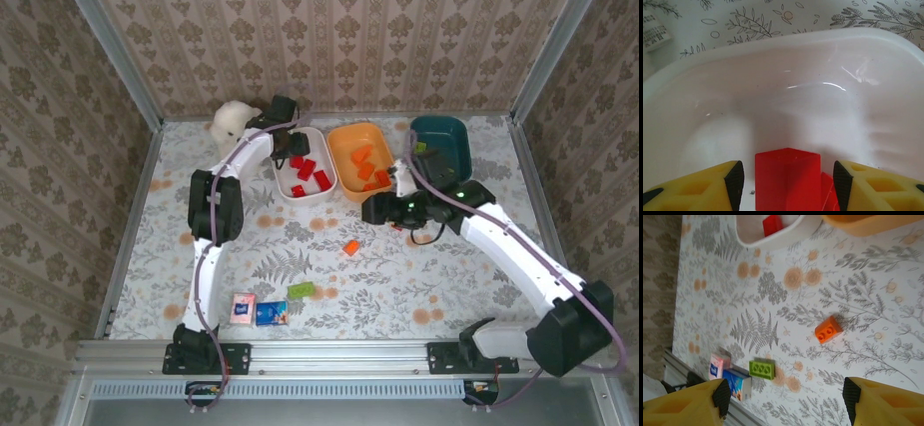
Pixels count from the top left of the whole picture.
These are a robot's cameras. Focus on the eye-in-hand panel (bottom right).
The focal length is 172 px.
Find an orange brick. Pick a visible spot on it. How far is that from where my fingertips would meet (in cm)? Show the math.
Where the fingertips would meet: pixel (786, 385), depth ≈ 9.3 cm
Orange brick: pixel (828, 329), depth ≈ 24.8 cm
Ahead = object depth - fingertip depth = 24.8 - 9.3 = 15.5 cm
Right of the fingertips ≈ 6.2 cm
Down from the fingertips ≈ -2.2 cm
Straight-line distance = √(ahead² + right² + down²) = √(15.5² + 6.2² + (-2.2)²) = 16.8 cm
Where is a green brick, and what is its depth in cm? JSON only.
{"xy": [761, 369], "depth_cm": 36.1}
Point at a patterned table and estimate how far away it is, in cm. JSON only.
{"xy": [871, 303], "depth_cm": 24.3}
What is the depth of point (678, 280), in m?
0.61
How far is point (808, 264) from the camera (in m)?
0.30
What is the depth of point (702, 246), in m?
0.51
